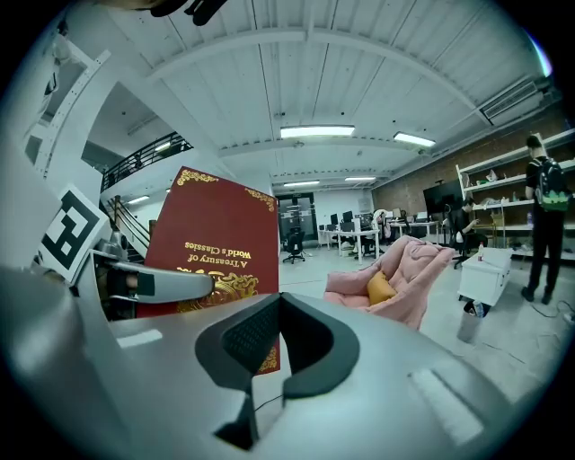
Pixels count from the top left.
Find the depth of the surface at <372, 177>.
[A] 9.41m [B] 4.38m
[B]
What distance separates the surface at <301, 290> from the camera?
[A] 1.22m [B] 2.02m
[B]
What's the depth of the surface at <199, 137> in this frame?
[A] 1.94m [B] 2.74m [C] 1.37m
[A]
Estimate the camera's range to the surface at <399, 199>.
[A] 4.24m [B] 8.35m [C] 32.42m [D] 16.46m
[A]
